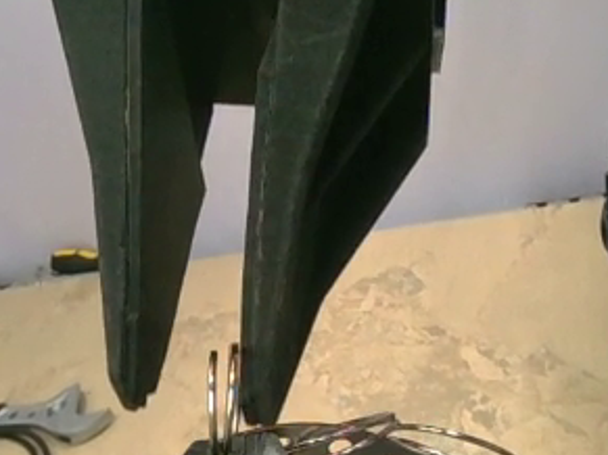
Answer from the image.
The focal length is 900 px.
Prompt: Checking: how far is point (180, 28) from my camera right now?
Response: It's roughly 15.6 centimetres from the lens.

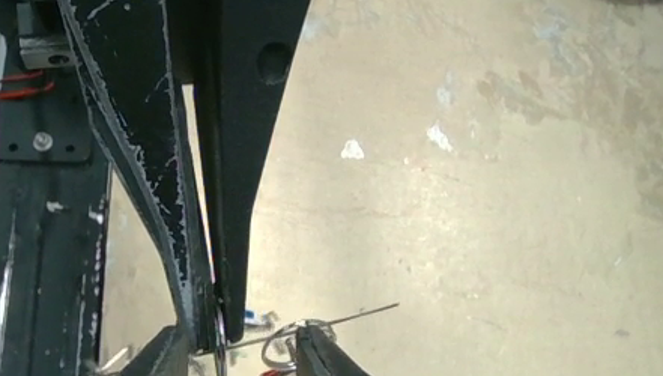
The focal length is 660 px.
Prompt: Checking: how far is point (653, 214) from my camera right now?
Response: It's roughly 53.6 centimetres from the lens.

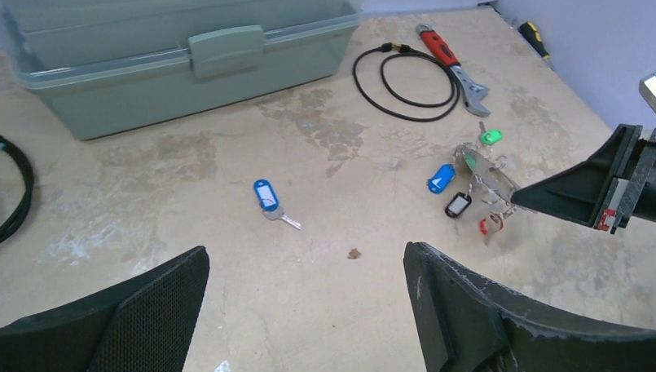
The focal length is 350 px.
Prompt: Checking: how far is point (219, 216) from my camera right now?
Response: It's roughly 43.0 centimetres from the lens.

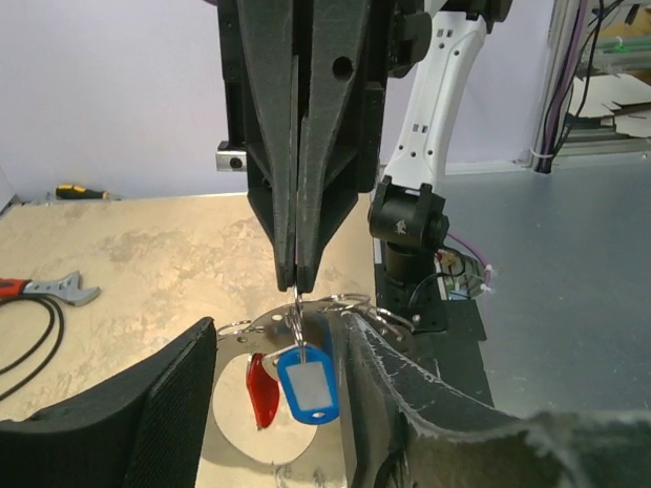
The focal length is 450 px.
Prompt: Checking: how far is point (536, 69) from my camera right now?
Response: It's roughly 71.8 centimetres from the lens.

